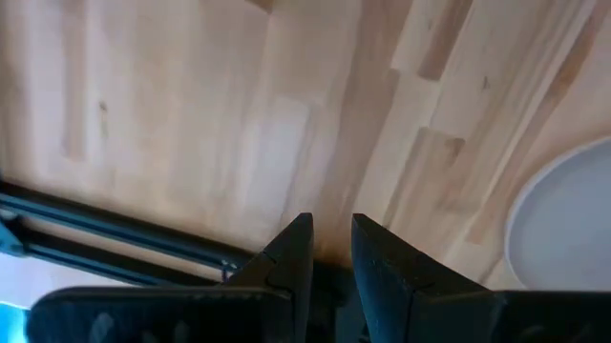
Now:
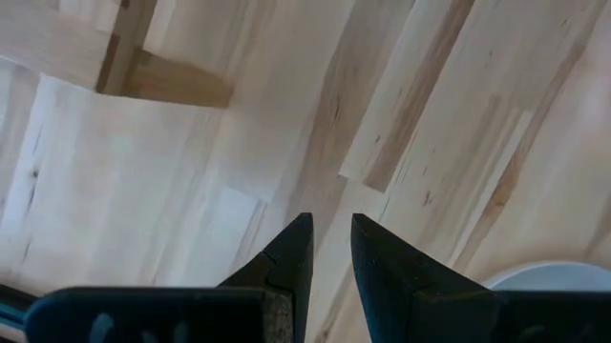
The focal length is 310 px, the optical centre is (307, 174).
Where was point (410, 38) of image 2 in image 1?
out of view
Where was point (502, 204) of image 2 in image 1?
[569, 81]
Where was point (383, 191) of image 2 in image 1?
[437, 80]
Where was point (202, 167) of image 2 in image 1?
[253, 79]
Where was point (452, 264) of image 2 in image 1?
[511, 150]
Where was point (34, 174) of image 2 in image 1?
[102, 107]
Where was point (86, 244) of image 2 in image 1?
[159, 167]
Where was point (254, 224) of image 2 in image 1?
[310, 130]
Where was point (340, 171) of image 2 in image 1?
[391, 66]
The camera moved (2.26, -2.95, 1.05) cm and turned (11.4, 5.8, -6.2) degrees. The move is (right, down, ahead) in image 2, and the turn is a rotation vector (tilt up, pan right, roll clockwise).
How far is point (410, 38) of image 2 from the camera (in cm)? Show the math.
Match in image 1: out of view, so can't triangulate
Depth ≈ 25.3 cm
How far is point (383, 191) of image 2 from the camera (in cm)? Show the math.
Match in image 1: (437, 80)
Lens distortion: small
With the camera's turn undone = (437, 80) rotated by (-11.4, -5.8, 6.2) degrees = (403, 158)
Disparity in y = 158 - 191 = -33 px
Pixels from centre = 158 - 174 = -16 px
Depth = (focal length × move down - pixels from centre × move ahead) / disparity = (310 × (-2.95) - (-16) × 1.05) / (-33) = (-914.5 - (-16.8)) / (-33) = -897.7 / (-33) = 27.2 cm
